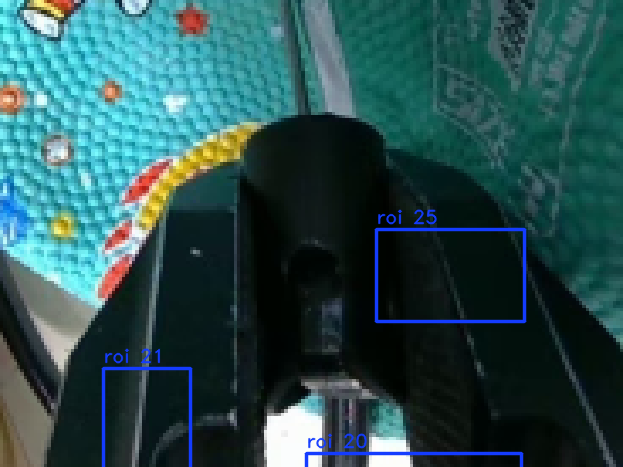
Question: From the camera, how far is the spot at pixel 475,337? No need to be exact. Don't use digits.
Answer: Sixty-eight millimetres.

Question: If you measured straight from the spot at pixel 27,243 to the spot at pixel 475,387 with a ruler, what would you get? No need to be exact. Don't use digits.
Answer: Seventy-eight millimetres.

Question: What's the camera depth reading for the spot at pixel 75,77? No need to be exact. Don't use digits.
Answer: One hundred twelve millimetres.

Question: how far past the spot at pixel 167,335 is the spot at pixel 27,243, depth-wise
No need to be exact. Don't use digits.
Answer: Fifty-two millimetres.

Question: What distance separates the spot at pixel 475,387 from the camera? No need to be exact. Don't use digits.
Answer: Sixty-five millimetres.

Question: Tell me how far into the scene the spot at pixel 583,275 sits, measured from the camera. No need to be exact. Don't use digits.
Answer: Eighty-five millimetres.

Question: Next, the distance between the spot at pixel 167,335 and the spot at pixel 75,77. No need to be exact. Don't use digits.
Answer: Sixty millimetres.

